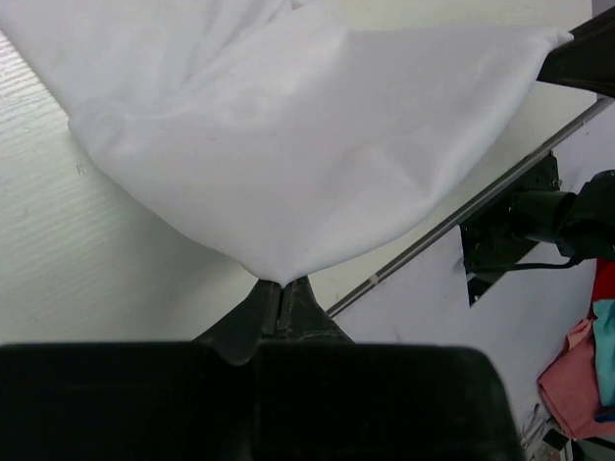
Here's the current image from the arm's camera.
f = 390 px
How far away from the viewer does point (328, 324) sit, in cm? 9.1 cm.
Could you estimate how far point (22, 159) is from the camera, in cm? 21.8 cm.
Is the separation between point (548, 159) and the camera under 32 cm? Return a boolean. False
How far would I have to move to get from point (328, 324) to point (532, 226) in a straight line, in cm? 44.5 cm.
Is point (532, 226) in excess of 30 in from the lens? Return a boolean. False
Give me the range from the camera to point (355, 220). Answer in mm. 150 mm.
